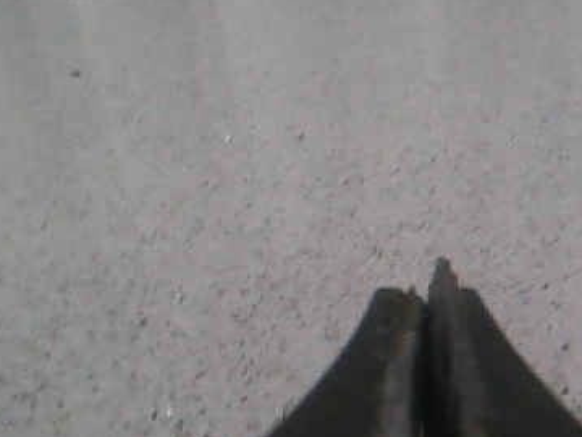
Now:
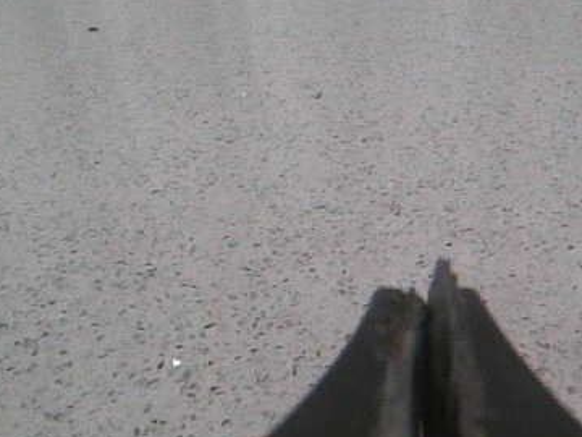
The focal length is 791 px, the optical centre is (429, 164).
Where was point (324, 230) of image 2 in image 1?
[308, 275]
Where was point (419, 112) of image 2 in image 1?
[399, 152]
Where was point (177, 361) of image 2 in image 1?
[168, 409]
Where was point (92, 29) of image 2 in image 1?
[76, 74]
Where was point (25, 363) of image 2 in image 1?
[23, 418]
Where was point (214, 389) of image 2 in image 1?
[206, 436]
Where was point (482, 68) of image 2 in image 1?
[459, 105]
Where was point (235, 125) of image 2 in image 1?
[220, 169]
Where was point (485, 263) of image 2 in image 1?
hidden
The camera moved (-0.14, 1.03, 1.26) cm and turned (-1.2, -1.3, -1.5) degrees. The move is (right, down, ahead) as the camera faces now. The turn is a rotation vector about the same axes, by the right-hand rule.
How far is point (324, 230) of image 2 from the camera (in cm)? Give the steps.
In image 1: (308, 275)
Lens distortion: small
Without the rotation = (308, 275) rotated by (1.2, 1.3, 1.5) degrees = (324, 255)
Parallax in y = 255 − 230 = 25 px
Pixels from centre = 255 − 164 = 91 px
Depth = (focal length × move down − pixels from centre × move ahead) / parallax = (791 × 1.03 − 91 × 1.26) / 25 = (814.73 − 114.66) / 25 = 700.07 / 25 = 28.0 cm
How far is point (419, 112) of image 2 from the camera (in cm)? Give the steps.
In image 1: (399, 152)
Lens distortion: small
Without the rotation = (399, 152) rotated by (1.2, 1.3, 1.5) degrees = (417, 135)
Parallax in y = 135 − 112 = 23 px
Pixels from centre = 135 − 164 = -29 px
Depth = (focal length × move down − pixels from centre × move ahead) / parallax = (791 × 1.03 − (-29) × 1.26) / 23 = (814.73 − (-36.54)) / 23 = 851.27 / 23 = 37.0 cm
